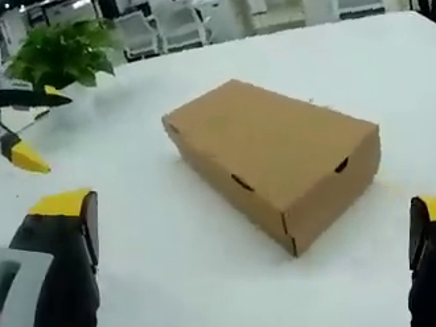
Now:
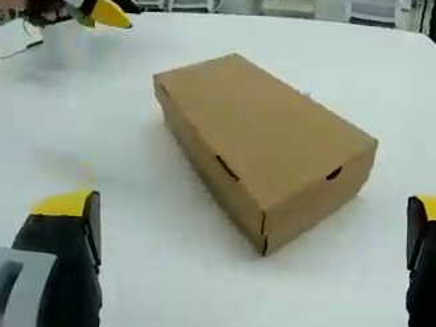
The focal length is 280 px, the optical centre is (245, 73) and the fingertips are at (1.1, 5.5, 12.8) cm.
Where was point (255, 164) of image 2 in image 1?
[267, 173]
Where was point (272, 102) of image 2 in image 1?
[274, 115]
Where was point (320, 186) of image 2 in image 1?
[331, 179]
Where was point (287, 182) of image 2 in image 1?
[299, 182]
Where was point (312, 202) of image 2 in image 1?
[327, 195]
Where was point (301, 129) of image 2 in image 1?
[305, 133]
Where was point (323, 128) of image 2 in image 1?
[324, 126]
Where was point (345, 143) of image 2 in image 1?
[347, 134]
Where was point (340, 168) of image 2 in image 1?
[346, 159]
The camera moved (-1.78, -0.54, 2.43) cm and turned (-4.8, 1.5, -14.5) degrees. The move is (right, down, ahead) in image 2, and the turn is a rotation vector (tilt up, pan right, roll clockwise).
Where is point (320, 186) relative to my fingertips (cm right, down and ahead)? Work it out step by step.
Match in image 1: (331, 179)
Lens distortion: too large to triangulate
Depth ≈ 23.5 cm
Right of the camera ≈ 6.9 cm
Down from the camera ≈ 10.4 cm
Offset = (right, down, depth) - fingertips = (6.9, 10.4, 23.5) - (1.1, 5.5, 12.8) = (5.8, 4.9, 10.7) cm
Between the fingers? no
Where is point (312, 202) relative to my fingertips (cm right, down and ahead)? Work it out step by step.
Match in image 1: (327, 195)
Lens distortion: too large to triangulate
Depth ≈ 23.9 cm
Right of the camera ≈ 6.4 cm
Down from the camera ≈ 12.3 cm
Offset = (right, down, depth) - fingertips = (6.4, 12.3, 23.9) - (1.1, 5.5, 12.8) = (5.3, 6.8, 11.1) cm
Between the fingers? no
